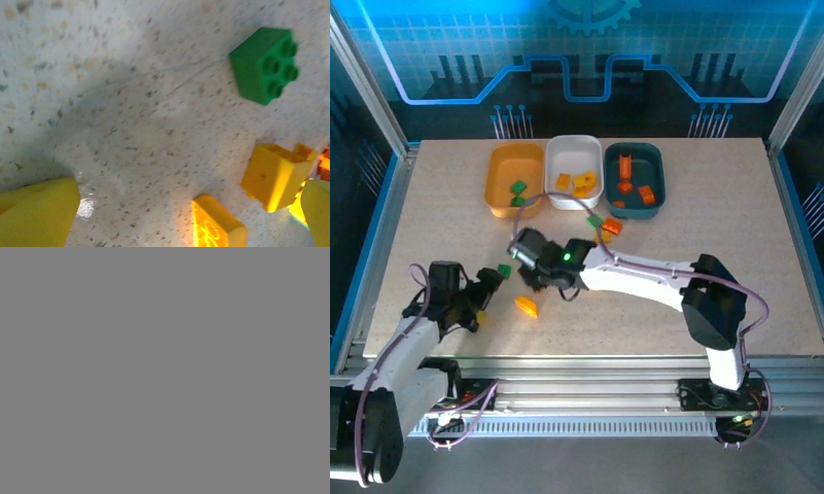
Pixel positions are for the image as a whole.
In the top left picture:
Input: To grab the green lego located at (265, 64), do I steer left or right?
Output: right
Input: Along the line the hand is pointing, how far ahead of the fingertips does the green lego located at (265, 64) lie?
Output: 45 millimetres
